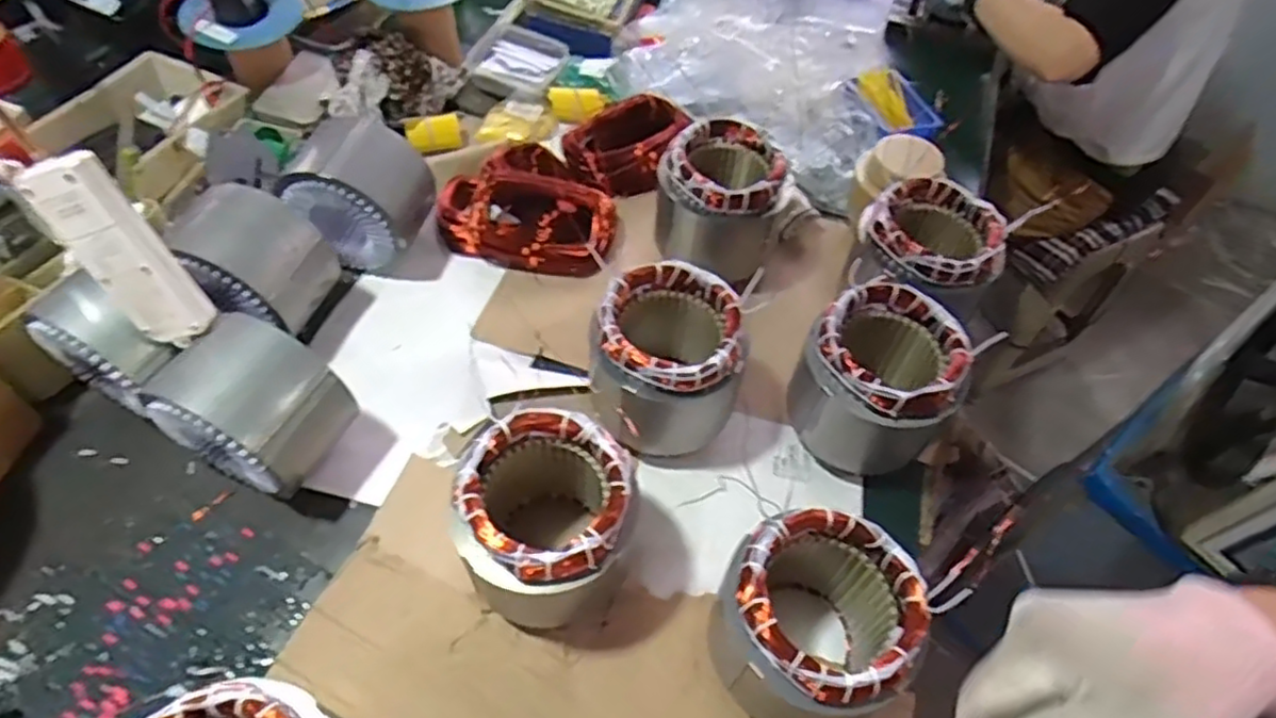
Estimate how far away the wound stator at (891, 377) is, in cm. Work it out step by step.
Opposite edges: (938, 303), (812, 456)
Actual size: about 20.6 cm
Size in the image = sqrt((938 - 812)^2 + (456 - 303)^2) = 198 px
Focal length: about 710 px
Depth = focal length * actual size / size in the image = 710 * 20.6 / 198 = 73.9 cm
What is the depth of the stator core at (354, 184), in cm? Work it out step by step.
Opposite edges: (308, 136), (413, 240)
Actual size: about 17.9 cm
Size in the image = sqrt((413 - 308)^2 + (240 - 136)^2) = 148 px
Depth = focal length * actual size / size in the image = 710 * 17.9 / 148 = 85.9 cm
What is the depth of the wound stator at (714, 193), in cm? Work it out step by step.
Opposite edges: (744, 122), (690, 263)
Actual size: about 18.5 cm
Size in the image = sqrt((744 - 690)^2 + (263 - 122)^2) = 151 px
Depth = focal length * actual size / size in the image = 710 * 18.5 / 151 = 87.0 cm
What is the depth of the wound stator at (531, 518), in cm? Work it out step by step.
Opposite edges: (542, 408), (542, 629)
Actual size: about 19.7 cm
Size in the image = 629 - 408 = 221 px
Depth = focal length * actual size / size in the image = 710 * 19.7 / 221 = 63.3 cm
